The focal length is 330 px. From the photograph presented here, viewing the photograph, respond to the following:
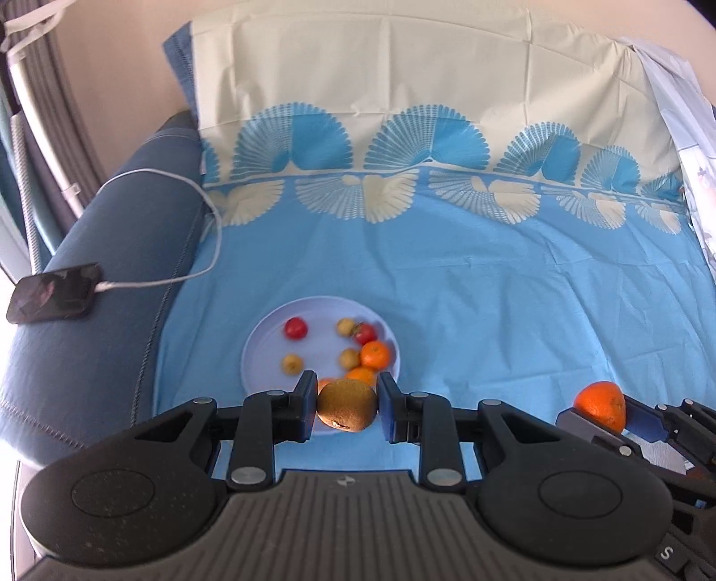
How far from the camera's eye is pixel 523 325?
44.8cm

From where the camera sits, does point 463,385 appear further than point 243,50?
No

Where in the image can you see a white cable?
(219,231)

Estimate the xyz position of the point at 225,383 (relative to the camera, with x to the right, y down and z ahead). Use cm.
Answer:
(-15.9, 10.8, 40.1)

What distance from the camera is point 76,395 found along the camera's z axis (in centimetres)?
25.0

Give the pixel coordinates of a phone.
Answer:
[54, 297]

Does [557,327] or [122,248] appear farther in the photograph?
[557,327]

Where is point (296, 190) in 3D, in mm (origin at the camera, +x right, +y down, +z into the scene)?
(-109, -228, 664)

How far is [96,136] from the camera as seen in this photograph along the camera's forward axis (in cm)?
70.4

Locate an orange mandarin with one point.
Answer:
(375, 353)

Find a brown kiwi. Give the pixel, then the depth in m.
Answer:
(347, 405), 0.127 m

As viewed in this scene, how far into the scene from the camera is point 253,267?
1.742ft

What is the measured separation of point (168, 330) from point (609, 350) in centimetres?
68.0

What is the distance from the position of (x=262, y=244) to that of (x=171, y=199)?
183 mm

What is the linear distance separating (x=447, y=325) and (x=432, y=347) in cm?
4.4

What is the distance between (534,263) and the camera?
525 mm

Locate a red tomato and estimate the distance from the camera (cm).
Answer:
(296, 327), 43.1 cm

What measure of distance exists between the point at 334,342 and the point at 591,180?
0.797m

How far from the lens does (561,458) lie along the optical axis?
59 millimetres

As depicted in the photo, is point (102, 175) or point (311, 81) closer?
point (311, 81)

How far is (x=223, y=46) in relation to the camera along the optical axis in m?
0.476

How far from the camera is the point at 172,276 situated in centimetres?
47.5

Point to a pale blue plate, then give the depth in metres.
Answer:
[264,340], 0.431 metres
